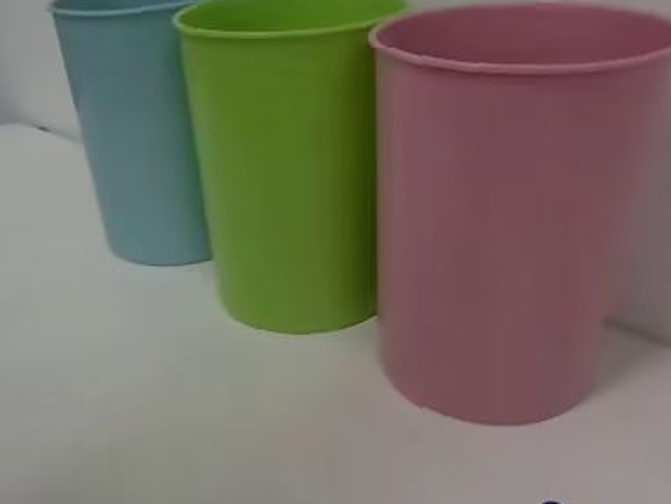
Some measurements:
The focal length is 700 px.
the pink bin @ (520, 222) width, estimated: 14 centimeters.
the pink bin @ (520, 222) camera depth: 36 centimeters.
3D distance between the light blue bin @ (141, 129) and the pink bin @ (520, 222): 33 centimeters.
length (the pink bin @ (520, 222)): 26 centimeters.
